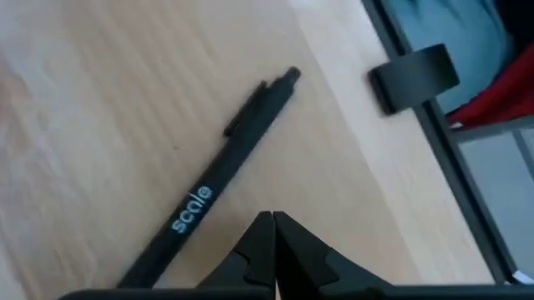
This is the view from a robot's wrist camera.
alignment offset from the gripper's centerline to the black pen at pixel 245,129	left 0.3 inches, up 1.2 inches
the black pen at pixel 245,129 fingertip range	1.4 inches
